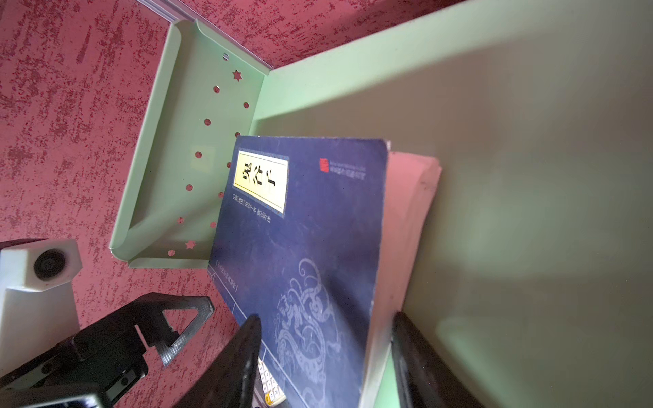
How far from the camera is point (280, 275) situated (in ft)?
0.406

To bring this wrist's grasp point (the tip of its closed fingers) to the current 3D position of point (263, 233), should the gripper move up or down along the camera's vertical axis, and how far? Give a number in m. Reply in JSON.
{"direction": "up", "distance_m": 0.030}

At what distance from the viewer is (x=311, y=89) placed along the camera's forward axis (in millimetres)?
179

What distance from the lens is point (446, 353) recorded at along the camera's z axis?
8.7cm

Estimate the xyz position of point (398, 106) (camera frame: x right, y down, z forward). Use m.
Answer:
(0.040, -0.046, 0.122)

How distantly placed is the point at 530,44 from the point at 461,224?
0.224 feet

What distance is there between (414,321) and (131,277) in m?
0.622

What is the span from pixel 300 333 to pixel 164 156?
0.179m

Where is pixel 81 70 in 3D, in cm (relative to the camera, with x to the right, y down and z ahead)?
(-42.5, -21.0, 40.3)

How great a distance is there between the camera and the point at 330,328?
94 mm

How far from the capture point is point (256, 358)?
0.088m

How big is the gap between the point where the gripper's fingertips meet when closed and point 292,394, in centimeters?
4.1

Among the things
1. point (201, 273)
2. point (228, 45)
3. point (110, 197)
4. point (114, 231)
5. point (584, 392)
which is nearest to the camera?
point (584, 392)

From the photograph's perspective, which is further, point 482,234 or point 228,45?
point 228,45

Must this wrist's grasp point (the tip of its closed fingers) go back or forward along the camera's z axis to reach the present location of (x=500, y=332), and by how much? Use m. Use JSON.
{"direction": "back", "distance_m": 0.017}

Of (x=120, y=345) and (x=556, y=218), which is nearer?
(x=556, y=218)

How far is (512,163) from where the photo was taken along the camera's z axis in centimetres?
8.4

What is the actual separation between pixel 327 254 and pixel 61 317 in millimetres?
240

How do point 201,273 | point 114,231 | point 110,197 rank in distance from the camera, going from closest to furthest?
point 114,231, point 110,197, point 201,273

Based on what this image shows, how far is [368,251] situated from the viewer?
83 millimetres

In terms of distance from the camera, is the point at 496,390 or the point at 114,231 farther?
the point at 114,231

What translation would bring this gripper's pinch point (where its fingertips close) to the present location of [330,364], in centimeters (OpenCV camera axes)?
(0.4, 1.3, -0.1)

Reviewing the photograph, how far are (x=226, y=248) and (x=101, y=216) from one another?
0.450 meters

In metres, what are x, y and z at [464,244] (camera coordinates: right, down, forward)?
(0.056, 0.017, 0.090)

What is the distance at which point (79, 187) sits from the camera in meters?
0.425

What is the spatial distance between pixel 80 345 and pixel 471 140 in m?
0.294

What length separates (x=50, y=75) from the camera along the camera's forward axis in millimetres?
380
